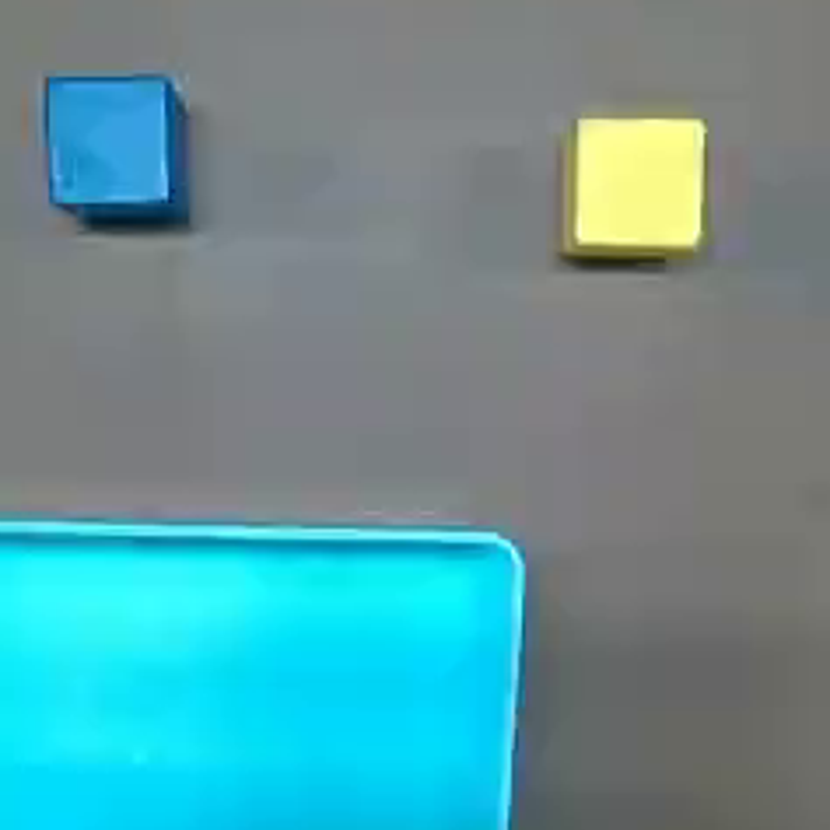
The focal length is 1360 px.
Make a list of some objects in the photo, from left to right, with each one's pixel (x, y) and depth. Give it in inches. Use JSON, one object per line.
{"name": "blue cube", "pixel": [113, 145], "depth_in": 20.7}
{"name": "yellow cube", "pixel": [635, 187], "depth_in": 20.8}

